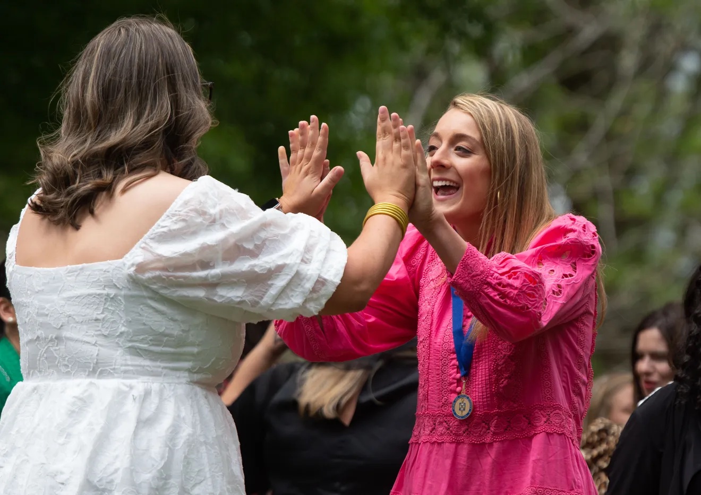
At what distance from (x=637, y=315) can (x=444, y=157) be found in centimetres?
2417

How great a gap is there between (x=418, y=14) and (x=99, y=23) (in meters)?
3.22

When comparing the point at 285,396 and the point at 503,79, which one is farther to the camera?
the point at 503,79

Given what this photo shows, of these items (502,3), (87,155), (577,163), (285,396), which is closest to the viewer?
(87,155)

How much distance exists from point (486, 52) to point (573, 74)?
1352 centimetres

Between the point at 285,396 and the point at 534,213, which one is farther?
the point at 285,396

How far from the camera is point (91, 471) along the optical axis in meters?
5.69

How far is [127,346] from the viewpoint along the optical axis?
19.3 feet

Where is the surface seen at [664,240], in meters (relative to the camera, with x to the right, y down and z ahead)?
(4.61, -0.11, 31.44)

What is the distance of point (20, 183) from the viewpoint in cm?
1545

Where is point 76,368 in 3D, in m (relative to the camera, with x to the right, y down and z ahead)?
(-0.76, 0.34, 5.95)

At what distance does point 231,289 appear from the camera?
587 centimetres

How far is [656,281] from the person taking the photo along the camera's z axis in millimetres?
29969

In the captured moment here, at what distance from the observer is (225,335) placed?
6145 mm

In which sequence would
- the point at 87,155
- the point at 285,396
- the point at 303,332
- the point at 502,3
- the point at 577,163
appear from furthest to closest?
the point at 577,163
the point at 502,3
the point at 285,396
the point at 303,332
the point at 87,155

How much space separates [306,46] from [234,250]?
11.0 metres

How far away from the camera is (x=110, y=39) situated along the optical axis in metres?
6.28

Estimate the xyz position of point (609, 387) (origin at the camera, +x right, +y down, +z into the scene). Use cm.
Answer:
(151, 82, 1251)

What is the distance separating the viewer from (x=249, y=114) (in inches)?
661

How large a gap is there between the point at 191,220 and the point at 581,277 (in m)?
1.33

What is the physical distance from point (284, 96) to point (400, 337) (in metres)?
9.49

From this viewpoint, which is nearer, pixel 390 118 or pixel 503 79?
pixel 390 118

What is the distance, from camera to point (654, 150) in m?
30.4
